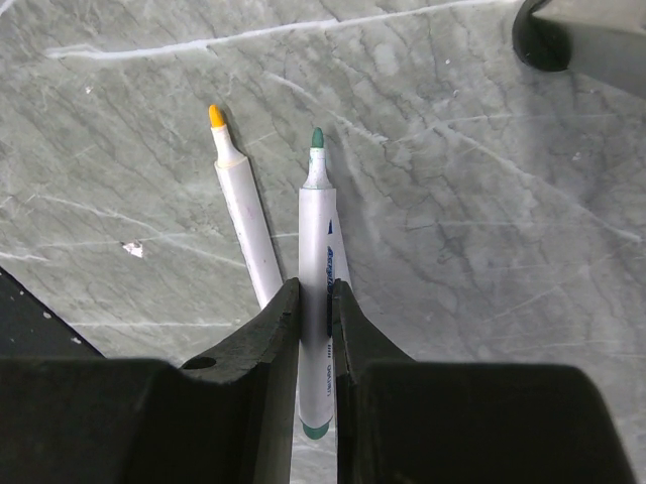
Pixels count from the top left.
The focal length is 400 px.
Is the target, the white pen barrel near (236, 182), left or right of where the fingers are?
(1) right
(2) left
2
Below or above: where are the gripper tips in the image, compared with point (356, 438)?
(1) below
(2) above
2
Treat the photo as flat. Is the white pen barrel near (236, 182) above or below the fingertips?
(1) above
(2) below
1
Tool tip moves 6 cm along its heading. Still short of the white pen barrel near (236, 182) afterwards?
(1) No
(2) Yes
1
